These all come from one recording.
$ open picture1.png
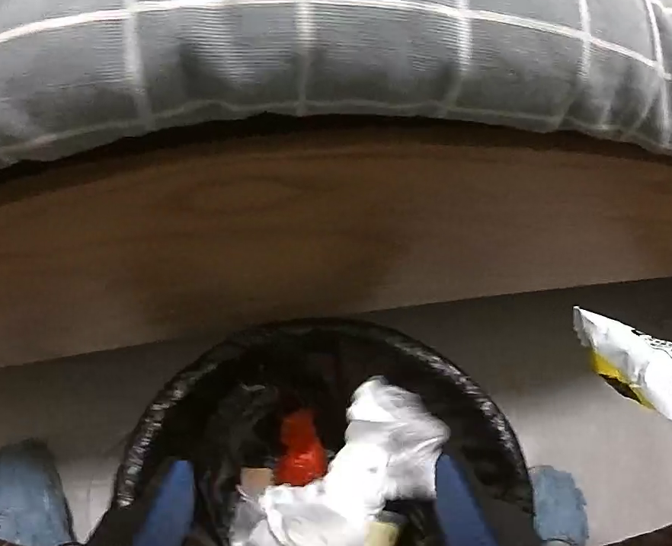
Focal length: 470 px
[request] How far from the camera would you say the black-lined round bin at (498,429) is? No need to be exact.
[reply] It's 299 mm away.
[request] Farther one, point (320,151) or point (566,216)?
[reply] Point (566,216) sits farther back.
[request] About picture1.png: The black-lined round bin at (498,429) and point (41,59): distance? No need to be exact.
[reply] That's roughly 324 mm.
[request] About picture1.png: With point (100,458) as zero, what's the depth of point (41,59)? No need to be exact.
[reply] Estimated -376 mm.
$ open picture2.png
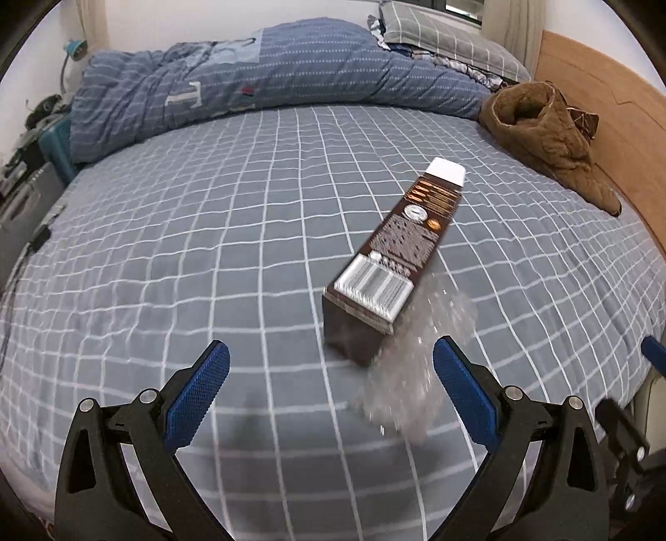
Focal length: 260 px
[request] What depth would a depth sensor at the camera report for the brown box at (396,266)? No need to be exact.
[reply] It's roughly 152 mm from the lens.
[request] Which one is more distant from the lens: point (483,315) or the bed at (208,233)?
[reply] The bed at (208,233), by depth.
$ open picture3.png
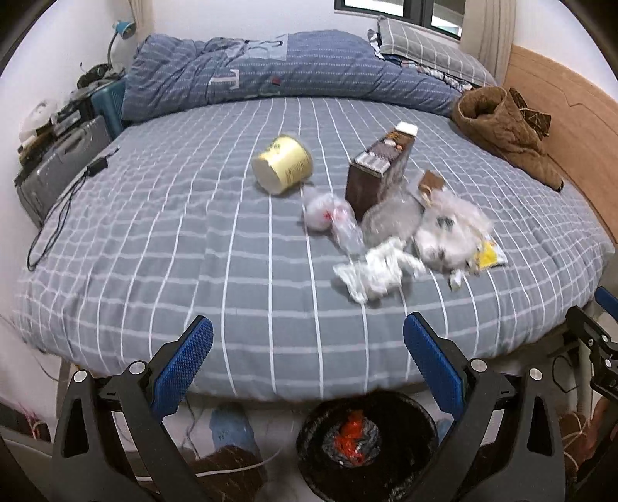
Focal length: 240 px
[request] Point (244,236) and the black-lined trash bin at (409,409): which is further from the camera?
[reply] That's the black-lined trash bin at (409,409).
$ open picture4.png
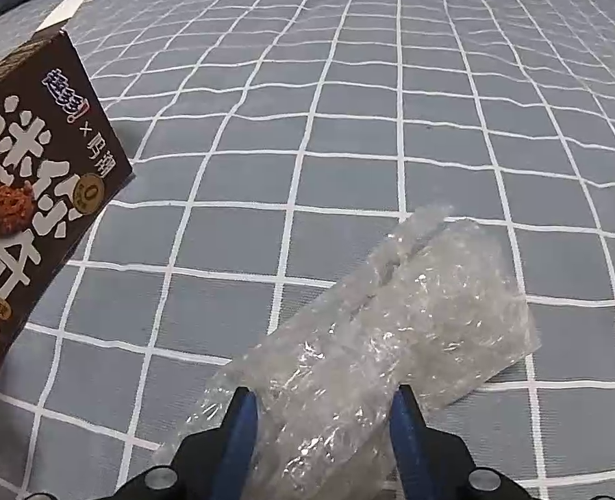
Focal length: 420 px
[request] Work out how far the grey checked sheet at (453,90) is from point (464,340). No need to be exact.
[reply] About 189 mm apart.
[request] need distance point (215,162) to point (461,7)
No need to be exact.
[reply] It comes to 337 mm.
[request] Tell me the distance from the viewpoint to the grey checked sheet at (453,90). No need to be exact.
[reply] Looks like 253 mm.
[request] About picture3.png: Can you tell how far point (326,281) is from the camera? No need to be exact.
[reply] Its depth is about 264 mm.
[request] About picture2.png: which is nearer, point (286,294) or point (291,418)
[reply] Point (291,418) is nearer.
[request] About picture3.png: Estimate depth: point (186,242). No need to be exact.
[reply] I'd estimate 295 mm.
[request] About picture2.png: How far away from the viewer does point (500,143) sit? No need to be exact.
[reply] It's roughly 529 mm from the lens.
